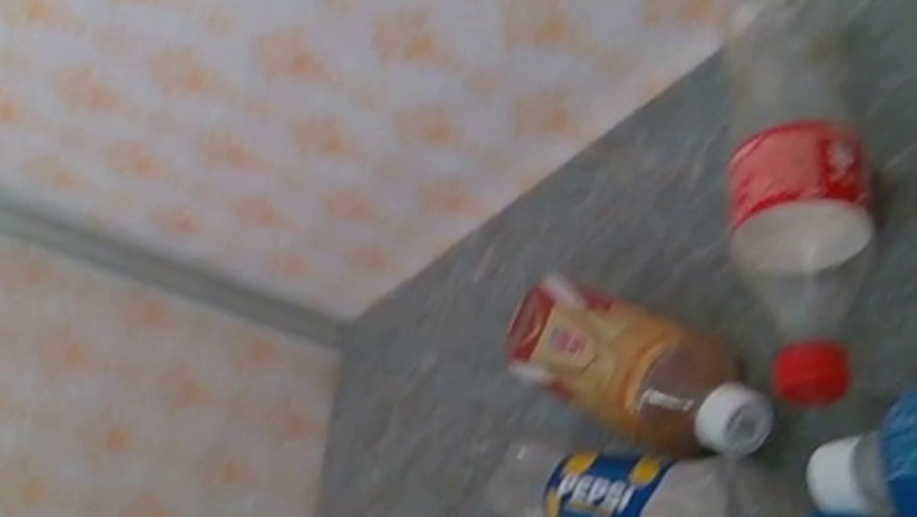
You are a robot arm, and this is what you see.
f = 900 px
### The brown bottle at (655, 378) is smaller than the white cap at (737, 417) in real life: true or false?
false

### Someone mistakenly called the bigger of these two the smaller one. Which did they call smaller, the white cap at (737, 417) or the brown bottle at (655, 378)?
the brown bottle

